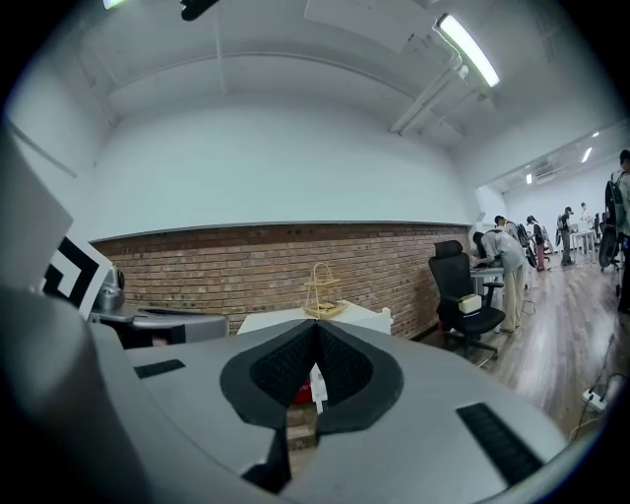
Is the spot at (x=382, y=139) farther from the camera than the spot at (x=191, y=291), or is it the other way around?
spot at (x=382, y=139)
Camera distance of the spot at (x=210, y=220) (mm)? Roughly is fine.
956
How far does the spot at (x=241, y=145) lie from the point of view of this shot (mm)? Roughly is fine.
1071
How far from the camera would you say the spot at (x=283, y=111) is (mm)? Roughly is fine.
1216
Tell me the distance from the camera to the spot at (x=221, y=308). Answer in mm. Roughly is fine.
1005
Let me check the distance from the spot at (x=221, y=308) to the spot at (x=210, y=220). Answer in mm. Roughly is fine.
673
